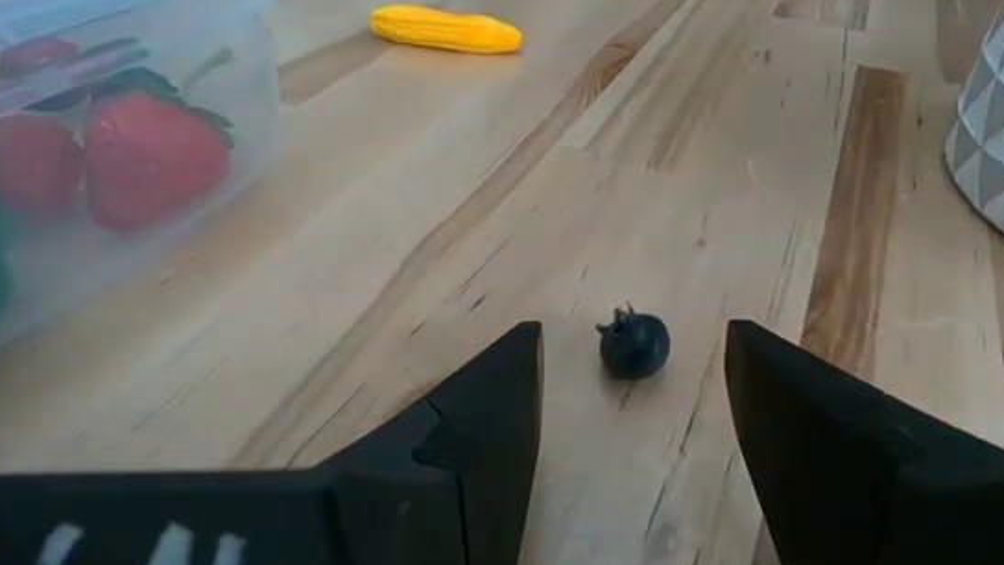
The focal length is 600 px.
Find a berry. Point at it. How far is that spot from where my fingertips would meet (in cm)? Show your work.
Where the fingertips would meet: pixel (644, 345), depth: about 10.9 cm
Berry: pixel (633, 346), depth: about 12.4 cm
Forward = object depth - fingertip depth = 12.4 - 10.9 = 1.5 cm
Right of the fingertips: about -0.1 cm
Down from the fingertips: about 0.3 cm
Distance = sqrt(forward^2 + right^2 + down^2) = sqrt(1.5^2 + (-0.1)^2 + 0.3^2) = 1.5 cm
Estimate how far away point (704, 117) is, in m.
0.217
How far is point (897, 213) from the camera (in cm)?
17.7
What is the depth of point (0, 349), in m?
0.129
